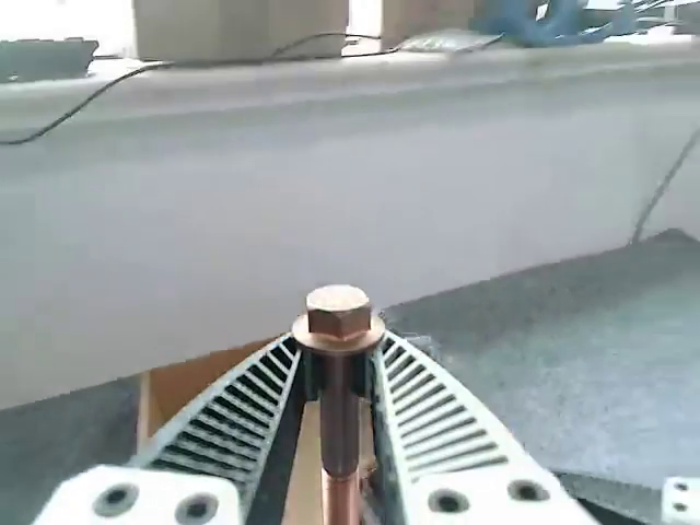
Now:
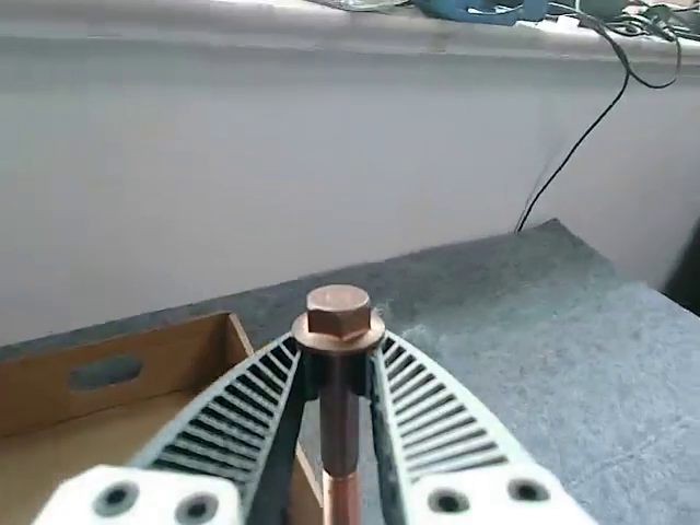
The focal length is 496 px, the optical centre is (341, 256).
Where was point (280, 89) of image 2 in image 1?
[392, 127]
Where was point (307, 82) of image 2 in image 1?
[415, 119]
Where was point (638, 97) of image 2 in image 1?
out of view
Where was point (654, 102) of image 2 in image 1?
out of view
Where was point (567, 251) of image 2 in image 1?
[691, 258]
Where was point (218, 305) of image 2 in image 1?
hidden
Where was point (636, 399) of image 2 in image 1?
out of view
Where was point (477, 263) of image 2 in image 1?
[594, 274]
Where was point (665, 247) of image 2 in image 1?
out of view
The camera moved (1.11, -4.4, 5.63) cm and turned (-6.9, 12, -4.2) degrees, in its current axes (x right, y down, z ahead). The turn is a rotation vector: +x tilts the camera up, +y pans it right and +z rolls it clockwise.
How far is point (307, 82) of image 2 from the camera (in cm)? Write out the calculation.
In image 1: (415, 119)
Lens distortion: small
Corrected for the turn = (415, 119) rotated by (6.9, -12, 4.2) degrees = (324, 56)
Parallax in y = 56 - 82 = -26 px
Pixels from centre = 56 - 256 = -200 px
Depth = (focal length * move down - pixels from centre * move ahead) / parallax = (496 * (-4.4) - (-200) * 5.63) / (-26) = (-2182.4 - (-1126)) / (-26) = -1056.4 / (-26) = 40.6 cm
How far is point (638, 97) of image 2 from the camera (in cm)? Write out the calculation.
In image 1: out of view, so can't triangulate
Depth ≈ 62.9 cm
